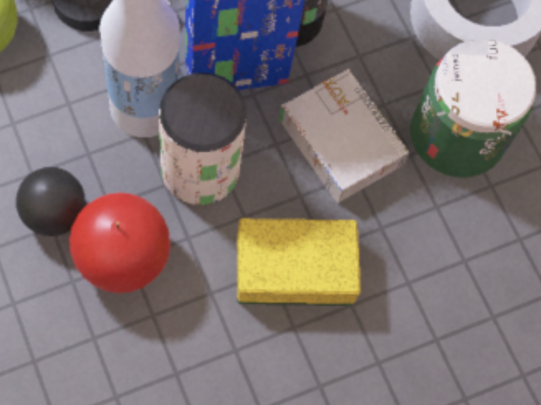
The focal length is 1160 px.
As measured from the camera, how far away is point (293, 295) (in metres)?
0.916

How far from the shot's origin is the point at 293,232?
92.7 cm

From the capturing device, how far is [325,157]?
3.149ft

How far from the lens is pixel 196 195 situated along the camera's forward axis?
94.4cm
